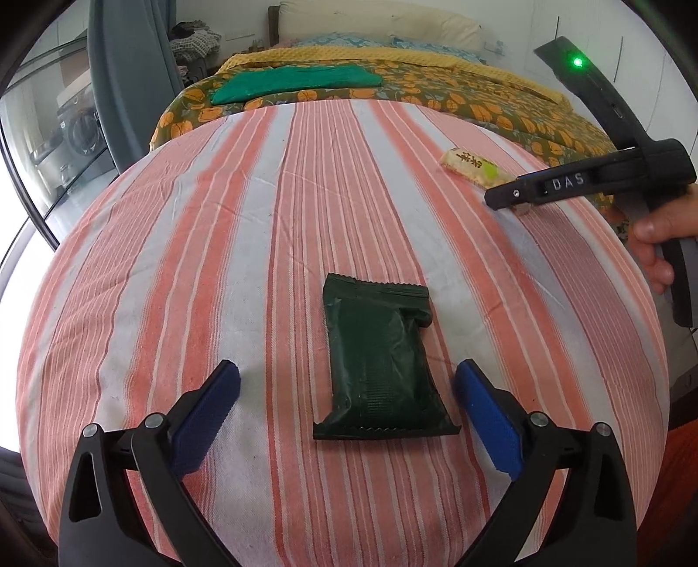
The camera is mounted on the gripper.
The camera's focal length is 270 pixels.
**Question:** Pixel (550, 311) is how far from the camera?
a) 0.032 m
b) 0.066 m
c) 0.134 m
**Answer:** c

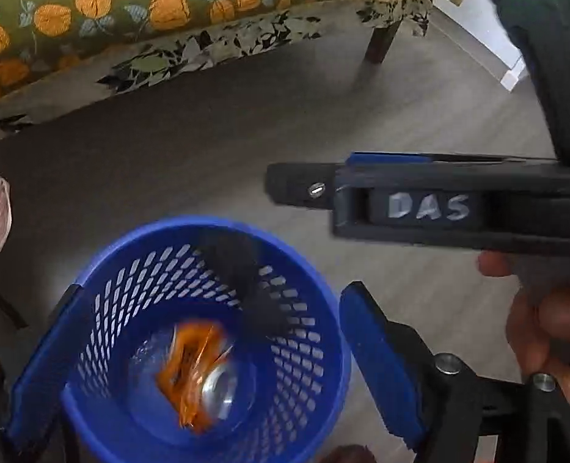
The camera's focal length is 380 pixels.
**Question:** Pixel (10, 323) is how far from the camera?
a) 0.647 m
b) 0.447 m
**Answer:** b

